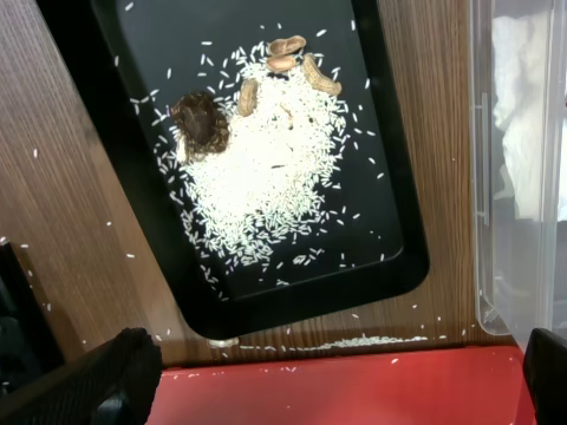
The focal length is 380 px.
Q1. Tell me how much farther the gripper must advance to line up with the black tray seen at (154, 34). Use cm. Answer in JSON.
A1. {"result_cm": 21.3}

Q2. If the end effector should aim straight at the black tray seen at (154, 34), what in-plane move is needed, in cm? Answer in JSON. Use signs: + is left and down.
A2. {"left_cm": 12.7, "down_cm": -6.7}

